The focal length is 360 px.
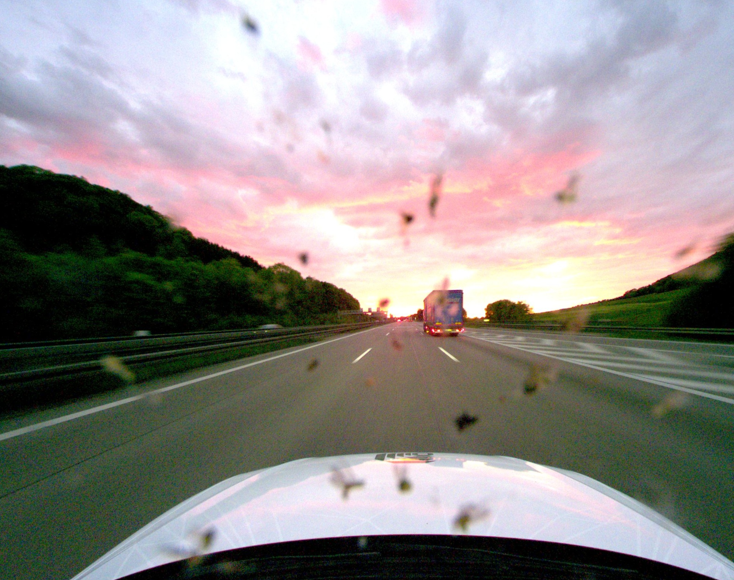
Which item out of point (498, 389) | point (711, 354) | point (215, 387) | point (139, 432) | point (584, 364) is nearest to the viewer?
point (139, 432)

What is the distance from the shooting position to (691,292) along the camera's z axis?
2244cm

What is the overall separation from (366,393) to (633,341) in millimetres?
19087

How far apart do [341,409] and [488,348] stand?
12.9 meters

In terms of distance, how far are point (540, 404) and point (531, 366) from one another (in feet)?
16.3

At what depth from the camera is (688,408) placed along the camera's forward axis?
204 inches

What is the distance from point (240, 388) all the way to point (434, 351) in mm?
10033

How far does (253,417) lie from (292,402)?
104 centimetres

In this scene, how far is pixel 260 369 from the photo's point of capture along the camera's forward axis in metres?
11.8

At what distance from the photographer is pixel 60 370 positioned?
7697 millimetres

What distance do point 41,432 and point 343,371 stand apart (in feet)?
21.6

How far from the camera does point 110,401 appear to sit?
7.49m

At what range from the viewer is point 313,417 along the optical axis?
5.56 m

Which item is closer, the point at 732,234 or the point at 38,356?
the point at 38,356

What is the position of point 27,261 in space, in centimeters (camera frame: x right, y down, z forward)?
(-4309, -336, 5060)

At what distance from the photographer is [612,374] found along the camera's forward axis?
8533 millimetres

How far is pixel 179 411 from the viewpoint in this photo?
642cm

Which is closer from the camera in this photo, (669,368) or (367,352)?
(669,368)

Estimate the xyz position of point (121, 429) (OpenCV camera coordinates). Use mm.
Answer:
(-3522, 2022, 5410)

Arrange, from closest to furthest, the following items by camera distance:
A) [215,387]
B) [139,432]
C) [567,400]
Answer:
[139,432] < [567,400] < [215,387]

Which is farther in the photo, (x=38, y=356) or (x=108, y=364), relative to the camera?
(x=108, y=364)

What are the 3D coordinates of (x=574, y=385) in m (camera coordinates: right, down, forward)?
(4.55, 2.05, 7.30)

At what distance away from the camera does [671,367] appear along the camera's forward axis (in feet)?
30.8
